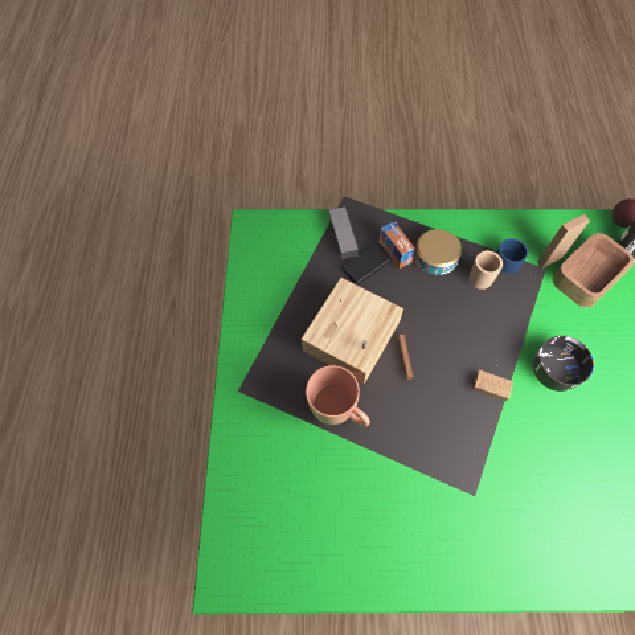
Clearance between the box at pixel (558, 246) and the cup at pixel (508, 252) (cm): 3.0
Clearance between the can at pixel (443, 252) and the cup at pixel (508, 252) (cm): 6.8
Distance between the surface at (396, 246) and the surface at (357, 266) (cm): 8.1
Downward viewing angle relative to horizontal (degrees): 64
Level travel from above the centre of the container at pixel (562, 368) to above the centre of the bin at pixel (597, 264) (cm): 21.0
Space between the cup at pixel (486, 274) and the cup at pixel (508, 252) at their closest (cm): 1.8
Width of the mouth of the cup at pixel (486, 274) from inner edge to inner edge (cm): 4.0
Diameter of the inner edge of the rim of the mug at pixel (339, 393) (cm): 7.9
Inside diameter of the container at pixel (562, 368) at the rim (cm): 8.6
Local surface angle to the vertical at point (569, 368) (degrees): 90
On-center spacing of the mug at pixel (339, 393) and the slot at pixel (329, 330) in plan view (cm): 11.5
